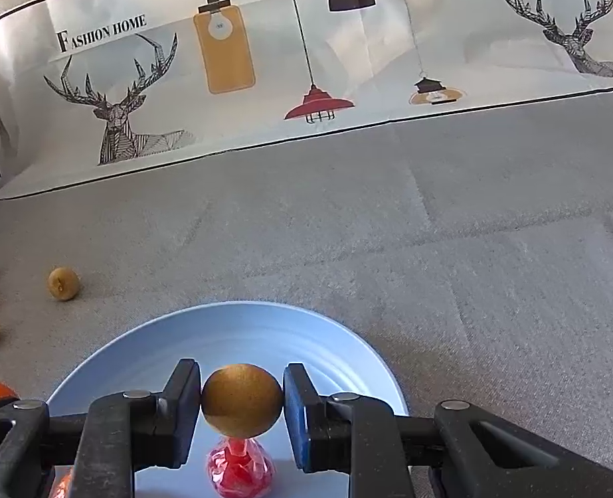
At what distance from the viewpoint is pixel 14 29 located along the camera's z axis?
54.5 centimetres

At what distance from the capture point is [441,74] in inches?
22.52

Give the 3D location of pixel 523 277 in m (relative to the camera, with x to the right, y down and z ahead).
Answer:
(0.144, 0.018, 0.309)

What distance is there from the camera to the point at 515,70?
554mm

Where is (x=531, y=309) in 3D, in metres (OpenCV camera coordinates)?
(0.140, 0.036, 0.285)

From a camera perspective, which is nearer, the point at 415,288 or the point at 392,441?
the point at 392,441

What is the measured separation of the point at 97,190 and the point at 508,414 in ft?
1.525

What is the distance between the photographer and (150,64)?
0.591 m

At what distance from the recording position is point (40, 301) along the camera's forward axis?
37.1 cm

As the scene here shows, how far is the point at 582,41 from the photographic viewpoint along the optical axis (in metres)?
0.564

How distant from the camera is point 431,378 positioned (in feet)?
0.857

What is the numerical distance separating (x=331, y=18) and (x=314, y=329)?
439mm

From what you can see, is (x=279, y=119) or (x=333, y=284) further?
(x=279, y=119)

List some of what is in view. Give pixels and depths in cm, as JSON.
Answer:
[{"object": "brown fruit", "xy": [242, 400], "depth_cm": 12.6}]

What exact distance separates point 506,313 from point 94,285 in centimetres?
30.9

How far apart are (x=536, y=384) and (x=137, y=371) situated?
0.228m

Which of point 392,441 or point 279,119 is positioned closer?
point 392,441

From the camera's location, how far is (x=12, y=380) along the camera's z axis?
301 mm
